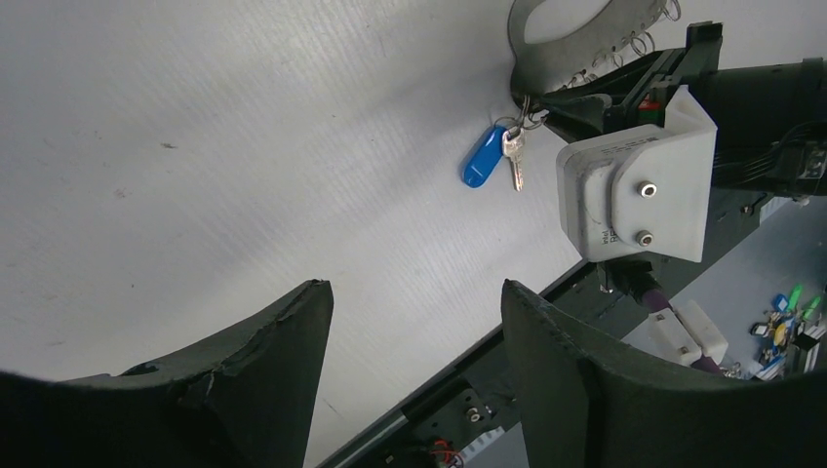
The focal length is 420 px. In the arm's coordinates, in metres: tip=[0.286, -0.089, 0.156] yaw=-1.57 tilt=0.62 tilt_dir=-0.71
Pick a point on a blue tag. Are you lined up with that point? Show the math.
Blue tag: pixel (487, 156)
Where the gripper would land if it went straight down: (324, 183)
Error right in the picture ≈ 0.113 m
Error up in the picture ≈ 0.007 m
Picture right, in the arm's axes = (cos(yaw), sin(yaw)) = (cos(-1.57), sin(-1.57)) = (0.001, -1.000)
Picture up, in the arm's axes = (-sin(yaw), cos(yaw)) = (1.000, 0.001)
Move = error right · picture right + error up · picture up = 0.113 · (0.001, -1.000) + 0.007 · (1.000, 0.001) = (0.007, -0.113) m
Goal = tip + move = (0.286, -0.089) + (0.007, -0.113) = (0.293, -0.202) m
Distance to move = √(0.007² + (-0.113)²) = 0.113 m
Lined up (within 0.02 m)? 0.113 ≥ 0.02, so no
